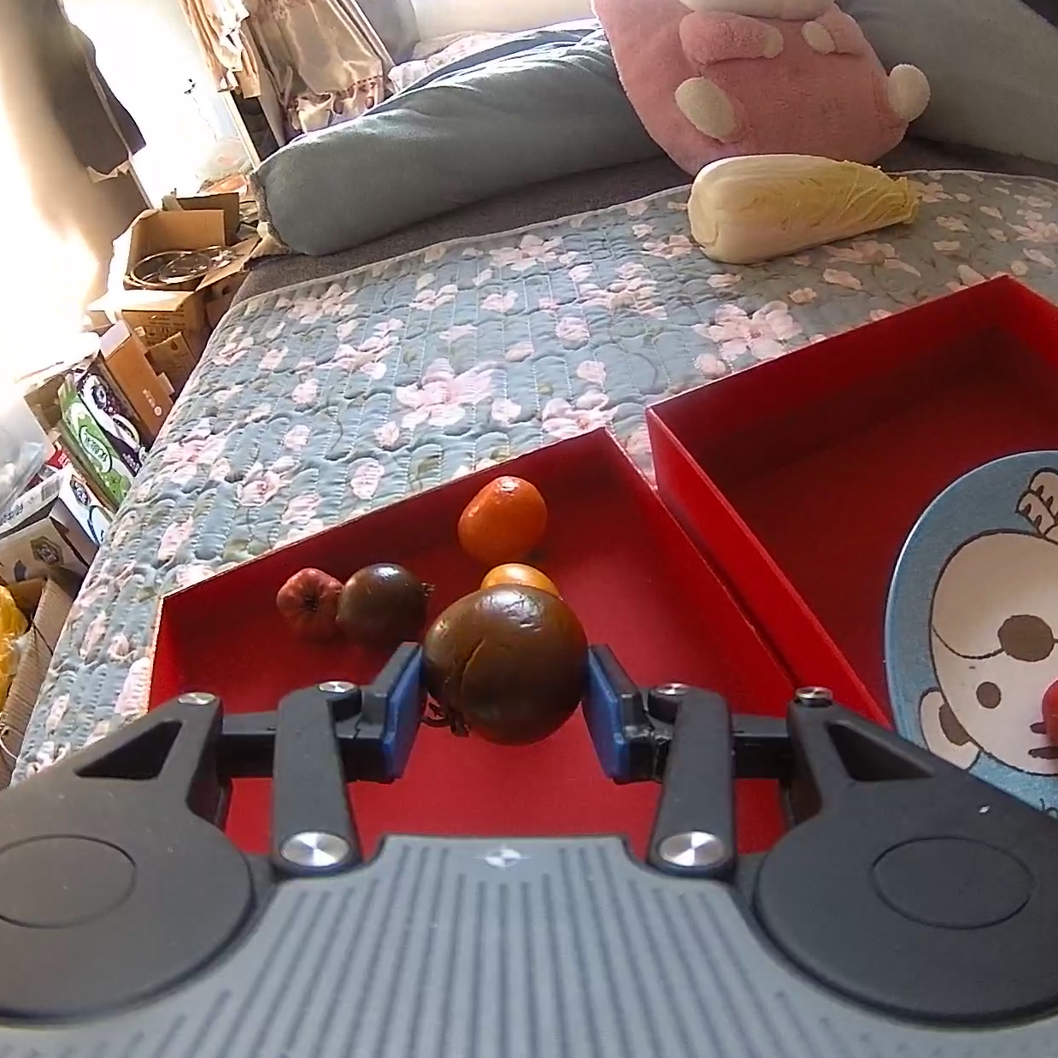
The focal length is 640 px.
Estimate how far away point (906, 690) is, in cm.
17.4
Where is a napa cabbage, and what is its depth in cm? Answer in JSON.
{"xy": [796, 203], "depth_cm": 39.9}
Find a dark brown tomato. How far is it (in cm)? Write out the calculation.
Location: (505, 667)
Endpoints: (504, 583), (507, 744)
Span in the image = √((507 − 504)² + (744 − 583)²) = 161 px
Actual span ≈ 3.7 cm
Depth = focal length × actual span / span in the image = 640 × 3.7 / 161 = 14.7 cm
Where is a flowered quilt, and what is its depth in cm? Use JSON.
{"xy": [419, 358], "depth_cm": 44.9}
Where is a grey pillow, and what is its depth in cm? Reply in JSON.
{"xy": [437, 171], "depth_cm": 62.5}
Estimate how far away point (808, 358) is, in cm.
24.8
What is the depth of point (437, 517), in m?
0.301
